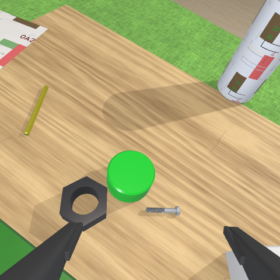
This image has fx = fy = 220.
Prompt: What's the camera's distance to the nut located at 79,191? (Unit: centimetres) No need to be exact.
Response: 20 cm.

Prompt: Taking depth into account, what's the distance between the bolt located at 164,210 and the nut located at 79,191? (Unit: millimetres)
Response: 83 mm.

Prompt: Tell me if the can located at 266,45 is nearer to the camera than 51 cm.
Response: Yes.

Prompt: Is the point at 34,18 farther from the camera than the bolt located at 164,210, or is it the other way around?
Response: The point at 34,18.

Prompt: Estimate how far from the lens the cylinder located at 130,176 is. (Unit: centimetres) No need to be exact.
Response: 20 cm.

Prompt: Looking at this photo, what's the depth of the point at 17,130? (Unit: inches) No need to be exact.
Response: 10 in.

